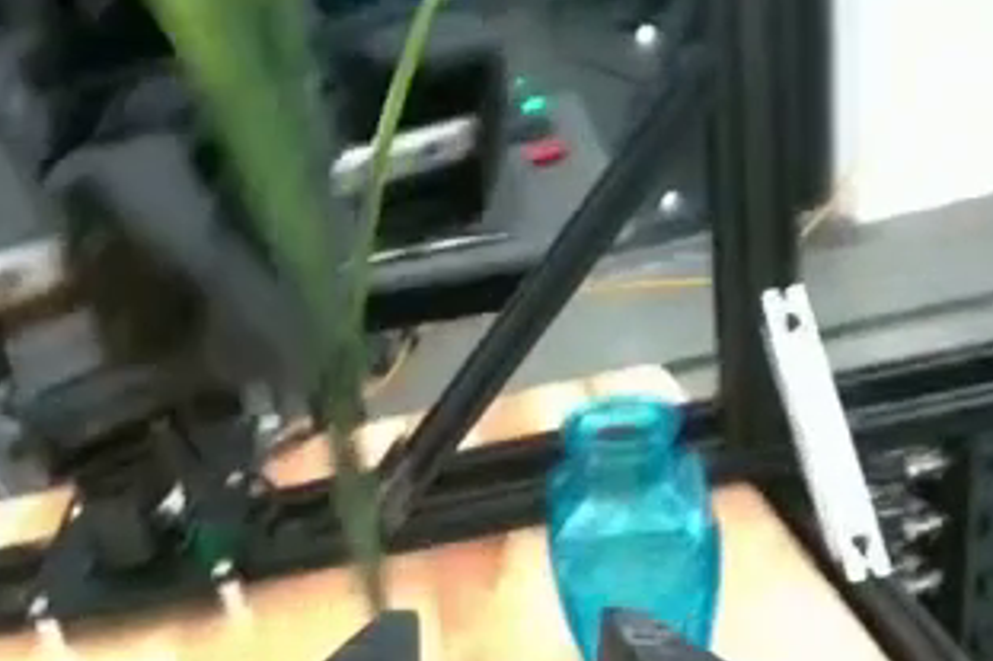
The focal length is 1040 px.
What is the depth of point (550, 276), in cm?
52.2
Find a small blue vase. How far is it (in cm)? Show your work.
Pixel: (630, 499)
Endpoints: (551, 546), (710, 510)
Size in the image = √((710 − 551)² + (546 − 510)²) = 163 px
Real size ≈ 6.4 cm
Distance = focal length × real size ÷ size in the image = 1040 × 6.4 ÷ 163 = 40.8 cm
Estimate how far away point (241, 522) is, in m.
0.61
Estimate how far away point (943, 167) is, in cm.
308.2
